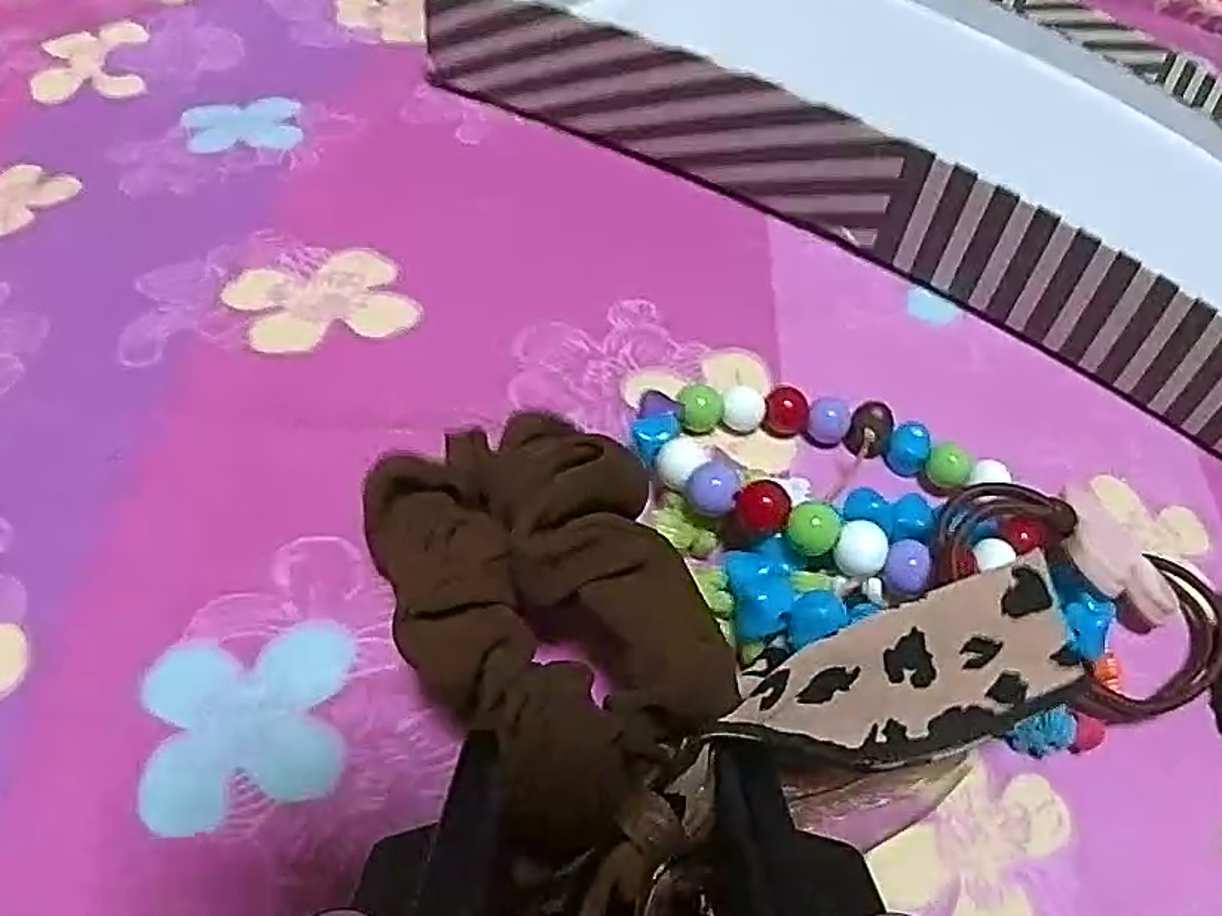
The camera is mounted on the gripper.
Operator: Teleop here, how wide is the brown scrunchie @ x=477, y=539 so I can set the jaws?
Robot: 4.3 centimetres
